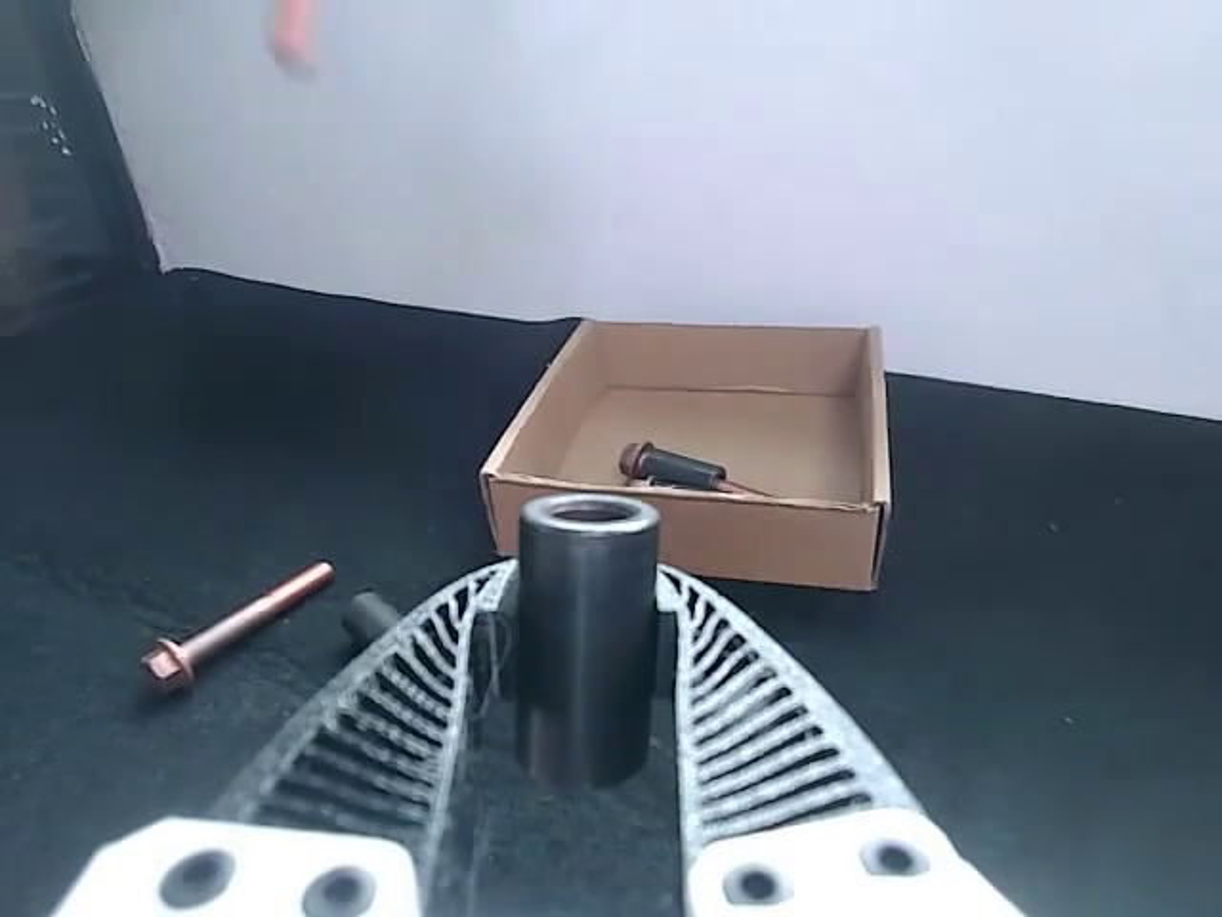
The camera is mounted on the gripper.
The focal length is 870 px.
1 cm wide hole, the black sleeve near (x=590, y=639) pass or not
(yes/no)

no

From the camera, how far is the black sleeve near (x=590, y=639)? In centimeters, please. Just the number.

11.9

In the real world, how long is the black sleeve near (x=590, y=639)? In centimeters, please. Just the number.

4.1

